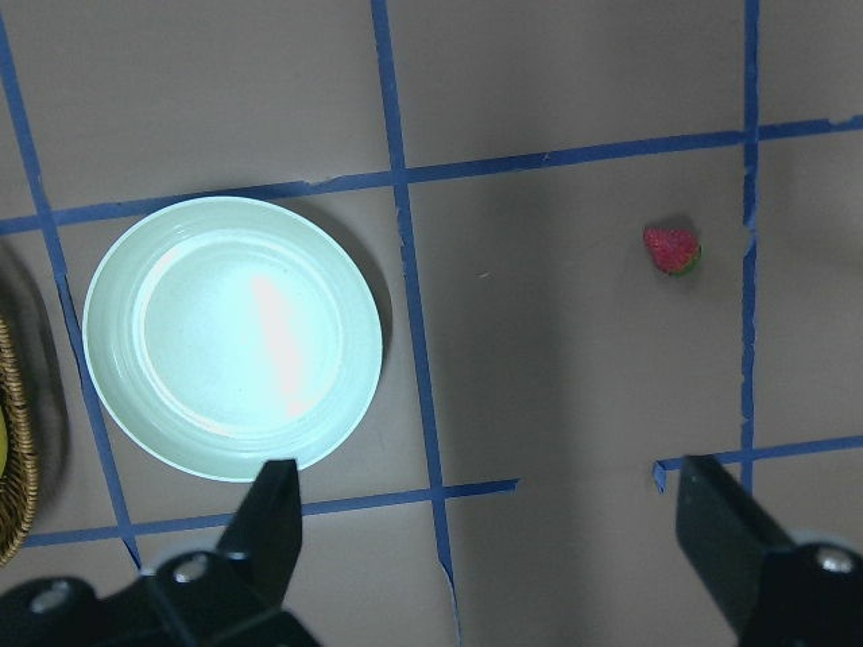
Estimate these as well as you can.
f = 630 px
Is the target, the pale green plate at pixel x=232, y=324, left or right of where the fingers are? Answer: left
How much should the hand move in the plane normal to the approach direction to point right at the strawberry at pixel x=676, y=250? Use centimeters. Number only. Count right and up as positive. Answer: 13.6, 3.1
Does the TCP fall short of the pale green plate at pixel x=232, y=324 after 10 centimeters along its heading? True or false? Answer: true
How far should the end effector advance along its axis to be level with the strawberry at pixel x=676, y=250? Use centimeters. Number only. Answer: 27.0
